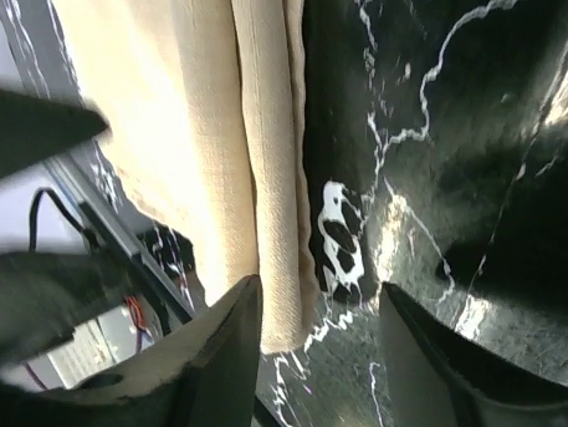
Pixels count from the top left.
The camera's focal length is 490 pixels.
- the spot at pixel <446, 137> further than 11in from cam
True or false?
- false
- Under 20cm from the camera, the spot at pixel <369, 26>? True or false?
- true
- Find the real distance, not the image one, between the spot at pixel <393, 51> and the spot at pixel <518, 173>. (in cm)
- Close to 4.5cm.
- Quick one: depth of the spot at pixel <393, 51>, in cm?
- Depth: 12.4cm.
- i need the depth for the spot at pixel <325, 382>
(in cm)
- About 23.5cm from the camera.
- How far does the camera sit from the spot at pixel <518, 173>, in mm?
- 107mm from the camera.
